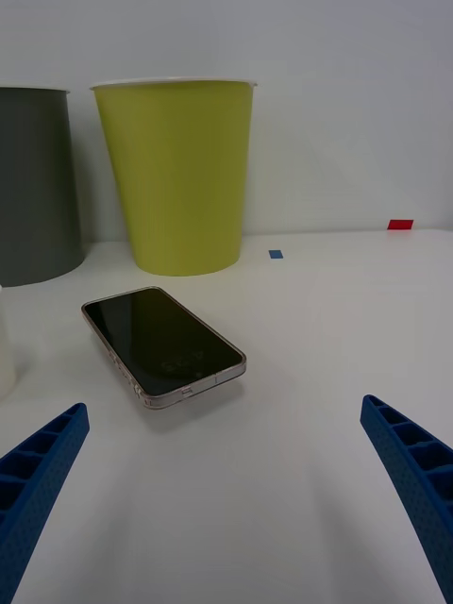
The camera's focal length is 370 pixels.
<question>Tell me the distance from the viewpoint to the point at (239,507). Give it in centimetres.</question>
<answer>20.5 cm</answer>
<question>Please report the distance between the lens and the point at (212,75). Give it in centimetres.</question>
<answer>53.5 cm</answer>
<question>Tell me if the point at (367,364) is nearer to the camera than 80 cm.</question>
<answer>yes</answer>
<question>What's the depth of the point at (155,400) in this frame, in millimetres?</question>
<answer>227 mm</answer>
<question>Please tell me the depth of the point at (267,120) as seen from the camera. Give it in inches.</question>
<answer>22.4 in</answer>
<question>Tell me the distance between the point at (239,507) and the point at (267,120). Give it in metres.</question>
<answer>0.542 m</answer>
